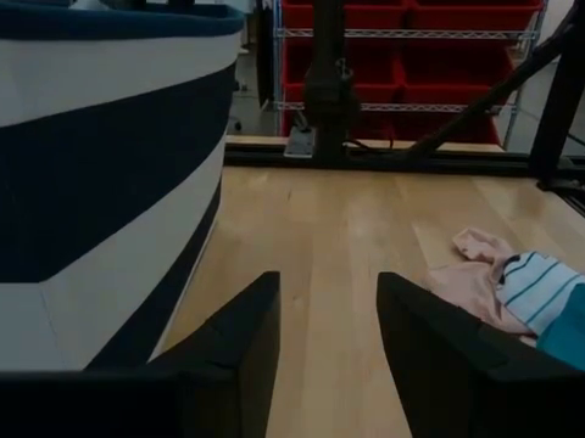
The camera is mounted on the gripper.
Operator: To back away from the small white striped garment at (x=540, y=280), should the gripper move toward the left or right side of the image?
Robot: Left
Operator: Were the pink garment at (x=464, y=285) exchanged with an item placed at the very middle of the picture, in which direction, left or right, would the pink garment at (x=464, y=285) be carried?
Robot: Left
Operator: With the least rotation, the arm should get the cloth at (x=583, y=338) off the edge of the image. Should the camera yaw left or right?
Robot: Left
